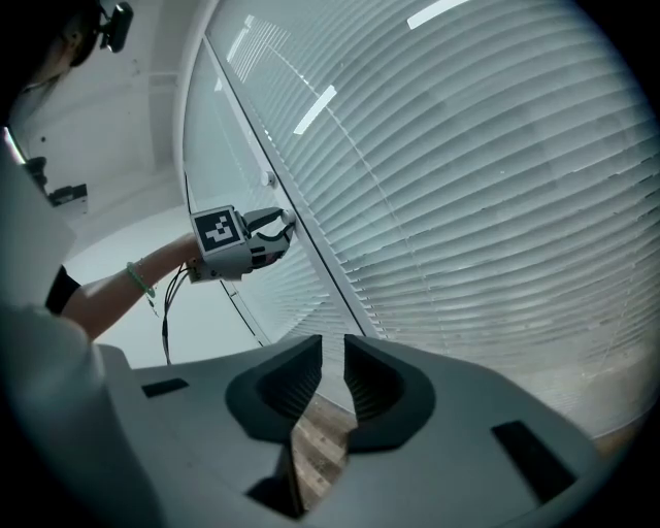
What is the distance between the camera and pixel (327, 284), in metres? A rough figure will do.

0.33 metres

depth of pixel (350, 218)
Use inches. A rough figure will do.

10 inches

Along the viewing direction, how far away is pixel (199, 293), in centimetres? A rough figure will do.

174 centimetres

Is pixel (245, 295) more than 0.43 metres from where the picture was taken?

yes

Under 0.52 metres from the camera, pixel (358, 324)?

yes

